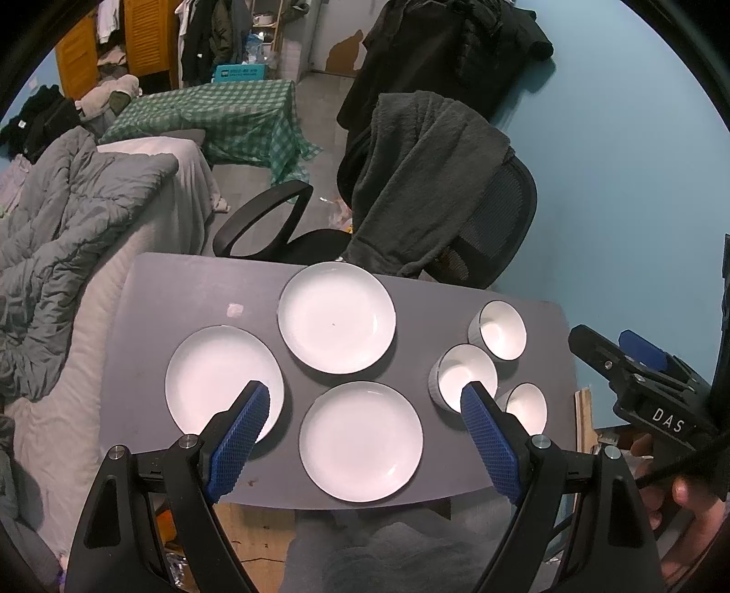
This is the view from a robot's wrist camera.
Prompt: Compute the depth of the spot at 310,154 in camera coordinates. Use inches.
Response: 56.1in.

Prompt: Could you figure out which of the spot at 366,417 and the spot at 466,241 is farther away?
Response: The spot at 466,241.

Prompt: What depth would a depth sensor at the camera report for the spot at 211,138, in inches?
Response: 43.2in.

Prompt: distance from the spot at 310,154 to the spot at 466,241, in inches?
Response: 49.2in.

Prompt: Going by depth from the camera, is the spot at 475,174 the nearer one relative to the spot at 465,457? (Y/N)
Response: N.

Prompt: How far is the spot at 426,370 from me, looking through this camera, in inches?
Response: 16.4in.

